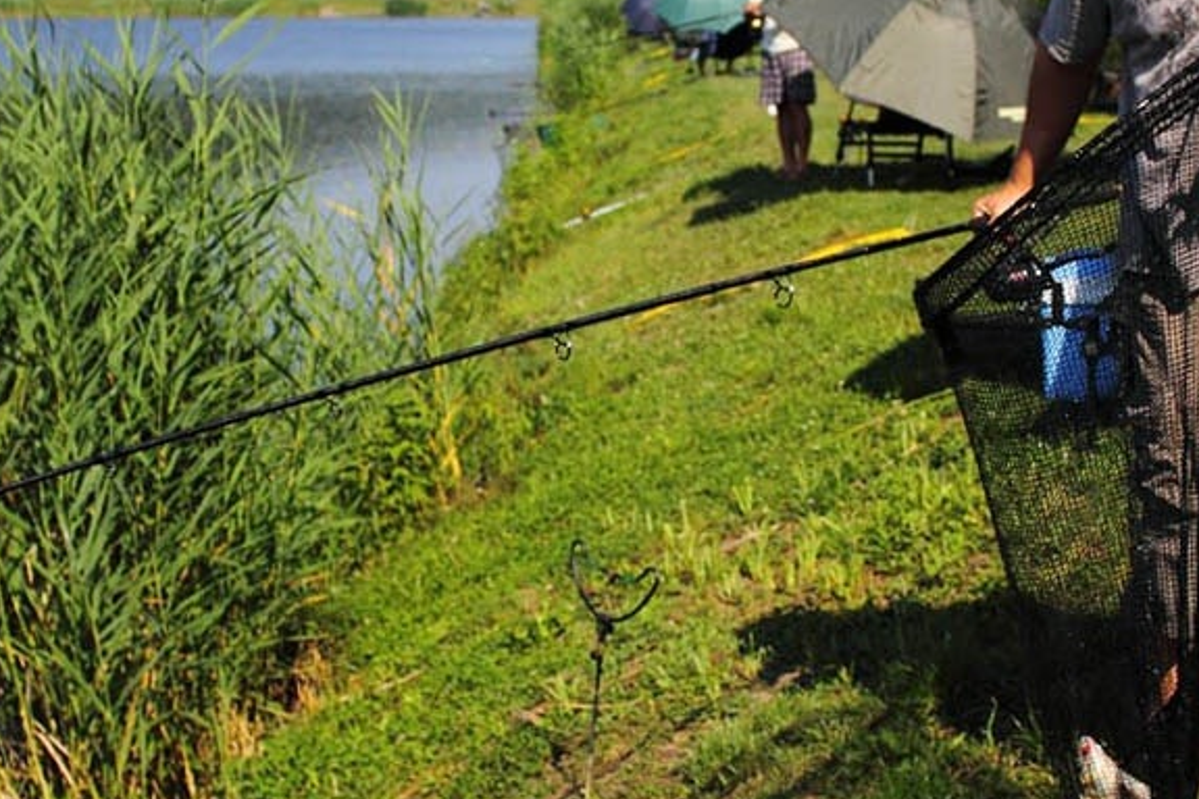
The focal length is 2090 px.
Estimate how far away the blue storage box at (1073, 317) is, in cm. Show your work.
Endpoints: (1074, 251), (1081, 404)
Actual span ≈ 28.5 cm
Apparent span = √((1081 - 1074)² + (404 - 251)²) = 153 px
Distance = focal length × actual span / apparent span = 2090 × 28.5 / 153 = 389.3 cm
